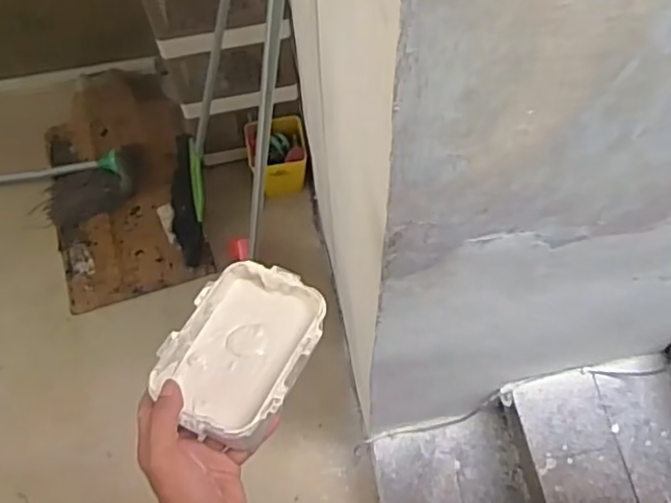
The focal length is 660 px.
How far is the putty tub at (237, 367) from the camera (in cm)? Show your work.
Edge pixels: (280, 266), (189, 431)
True size: about 15.0 cm
Size in the image = sqrt((280 - 189)^2 + (431 - 266)^2) = 188 px
Depth = focal length * true size / size in the image = 660 * 15.0 / 188 = 52.7 cm
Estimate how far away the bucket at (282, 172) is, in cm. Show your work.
Edge pixels: (275, 117), (275, 197)
True size: about 20.6 cm
Size in the image = 197 - 117 = 80 px
Depth = focal length * true size / size in the image = 660 * 20.6 / 80 = 170.0 cm
